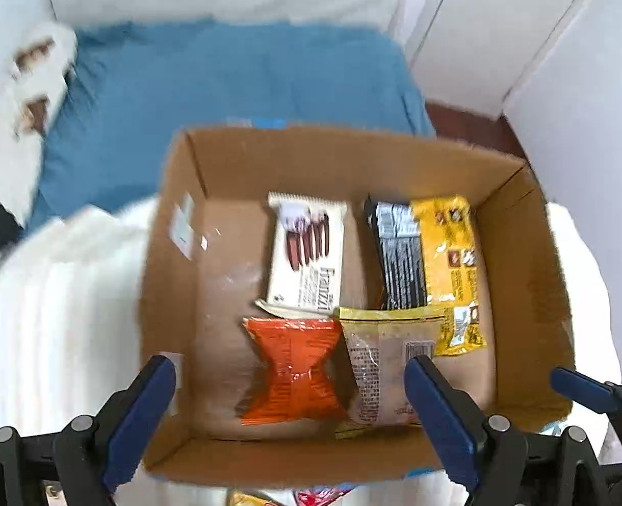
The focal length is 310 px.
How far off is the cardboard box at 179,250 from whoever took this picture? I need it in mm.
about 223 mm

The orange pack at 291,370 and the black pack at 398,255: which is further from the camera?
the black pack

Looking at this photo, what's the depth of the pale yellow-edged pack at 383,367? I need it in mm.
about 231 mm

